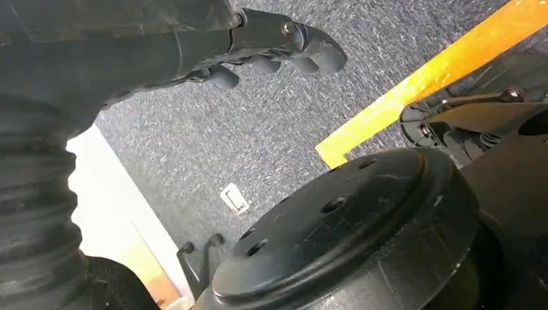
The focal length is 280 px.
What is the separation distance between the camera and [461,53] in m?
0.115

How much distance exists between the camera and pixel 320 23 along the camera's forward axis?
0.133 m

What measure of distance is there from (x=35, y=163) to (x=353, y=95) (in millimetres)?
126

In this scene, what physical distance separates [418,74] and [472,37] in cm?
2.3

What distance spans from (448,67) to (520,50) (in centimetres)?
2.3

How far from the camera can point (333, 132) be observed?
0.149 m

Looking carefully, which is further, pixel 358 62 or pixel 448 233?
pixel 358 62

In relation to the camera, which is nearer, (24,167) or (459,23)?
(24,167)

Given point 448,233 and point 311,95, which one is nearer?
point 448,233

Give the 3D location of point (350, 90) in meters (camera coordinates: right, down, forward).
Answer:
(0.038, -0.033, 0.140)

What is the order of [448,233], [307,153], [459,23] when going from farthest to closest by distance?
1. [307,153]
2. [459,23]
3. [448,233]

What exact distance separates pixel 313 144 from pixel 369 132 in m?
0.030

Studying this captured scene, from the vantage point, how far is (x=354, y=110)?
0.465ft

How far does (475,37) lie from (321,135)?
3.07 inches

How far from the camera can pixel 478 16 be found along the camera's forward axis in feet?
0.359

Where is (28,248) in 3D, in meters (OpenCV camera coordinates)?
(-0.046, 0.017, 0.053)

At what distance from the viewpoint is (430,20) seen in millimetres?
116

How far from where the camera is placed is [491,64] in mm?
112

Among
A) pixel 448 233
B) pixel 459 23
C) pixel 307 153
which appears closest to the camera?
pixel 448 233

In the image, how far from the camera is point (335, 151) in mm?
151

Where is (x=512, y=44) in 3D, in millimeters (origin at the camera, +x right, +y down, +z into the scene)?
(92, -43, 108)

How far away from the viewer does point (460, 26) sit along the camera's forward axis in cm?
11.3
